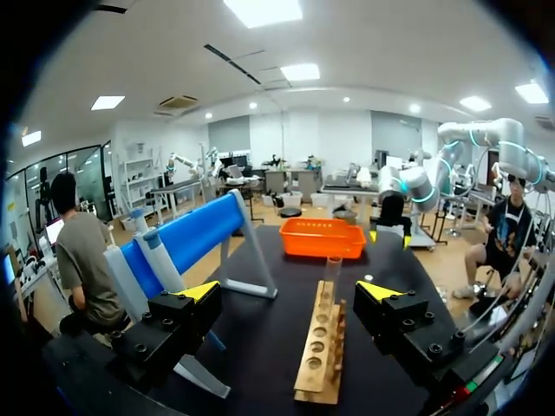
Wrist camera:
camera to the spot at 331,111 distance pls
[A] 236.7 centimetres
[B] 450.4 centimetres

[B]

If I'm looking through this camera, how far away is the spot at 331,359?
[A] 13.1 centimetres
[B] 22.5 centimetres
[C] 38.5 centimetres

[B]

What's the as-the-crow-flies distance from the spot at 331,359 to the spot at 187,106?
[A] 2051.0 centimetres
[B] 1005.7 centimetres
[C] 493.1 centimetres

[C]

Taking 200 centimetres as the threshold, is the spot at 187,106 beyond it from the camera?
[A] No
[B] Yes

[B]

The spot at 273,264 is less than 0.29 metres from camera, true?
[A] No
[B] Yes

[A]

